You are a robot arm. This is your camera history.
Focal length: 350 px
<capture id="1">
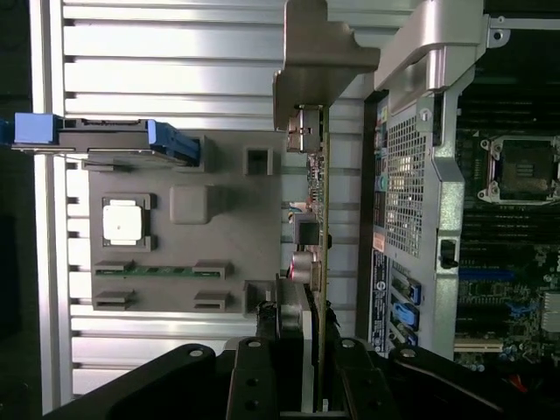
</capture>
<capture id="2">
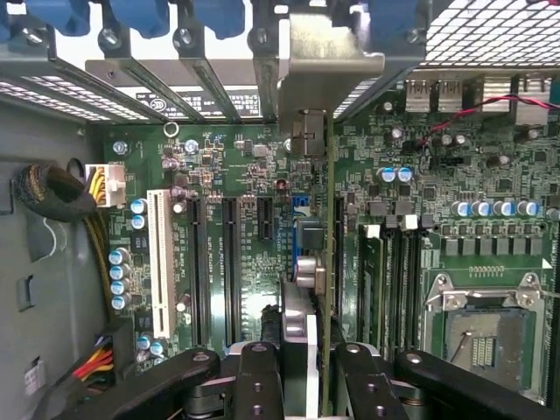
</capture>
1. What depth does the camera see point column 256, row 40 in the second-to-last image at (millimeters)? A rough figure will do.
From the lens, point column 256, row 40 in the second-to-last image is about 382 mm away.
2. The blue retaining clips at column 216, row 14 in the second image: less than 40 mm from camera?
No.
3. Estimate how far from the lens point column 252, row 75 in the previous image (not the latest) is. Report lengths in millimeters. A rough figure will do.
The camera is separated from point column 252, row 75 in the previous image (not the latest) by 384 mm.
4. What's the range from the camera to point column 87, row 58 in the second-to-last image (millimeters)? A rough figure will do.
In camera coordinates, point column 87, row 58 in the second-to-last image has a depth of 387 mm.
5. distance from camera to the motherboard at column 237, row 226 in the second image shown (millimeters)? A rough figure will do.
The distance between the lens and the motherboard at column 237, row 226 in the second image shown is 203 mm.
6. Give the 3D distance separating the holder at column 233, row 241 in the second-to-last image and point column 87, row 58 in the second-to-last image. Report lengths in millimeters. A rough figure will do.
Measured in 3D, the distance from the holder at column 233, row 241 in the second-to-last image to point column 87, row 58 in the second-to-last image is 265 mm.
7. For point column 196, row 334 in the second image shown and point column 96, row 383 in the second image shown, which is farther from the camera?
Between point column 196, row 334 in the second image shown and point column 96, row 383 in the second image shown, the object deeper in the scene is point column 196, row 334 in the second image shown.
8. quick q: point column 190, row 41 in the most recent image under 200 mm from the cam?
Yes.
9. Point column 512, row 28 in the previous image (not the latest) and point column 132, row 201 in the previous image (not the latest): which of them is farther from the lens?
Comparing how far point column 512, row 28 in the previous image (not the latest) and point column 132, row 201 in the previous image (not the latest) are from the camera, the farther is point column 132, row 201 in the previous image (not the latest).
